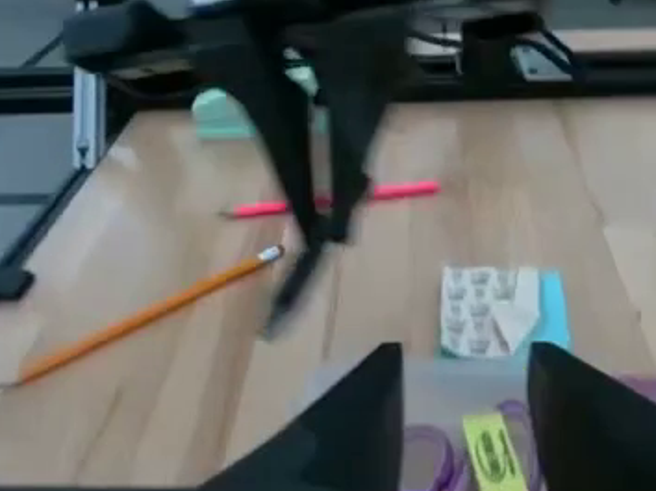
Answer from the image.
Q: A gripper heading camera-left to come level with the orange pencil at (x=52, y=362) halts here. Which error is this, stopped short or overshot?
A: Stopped short.
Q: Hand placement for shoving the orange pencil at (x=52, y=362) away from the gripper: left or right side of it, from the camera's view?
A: Right.
